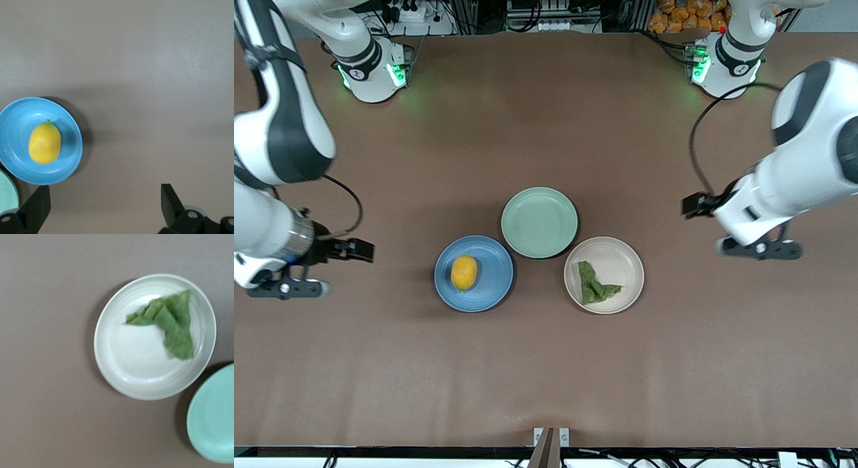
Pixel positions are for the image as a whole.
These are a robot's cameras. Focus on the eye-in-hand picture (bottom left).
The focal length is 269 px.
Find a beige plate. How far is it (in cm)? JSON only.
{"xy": [133, 356], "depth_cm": 44.9}
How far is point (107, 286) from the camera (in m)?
0.416
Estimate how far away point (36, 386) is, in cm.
45.4
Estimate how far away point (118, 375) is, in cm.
45.0
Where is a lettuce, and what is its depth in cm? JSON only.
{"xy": [171, 321], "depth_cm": 41.0}
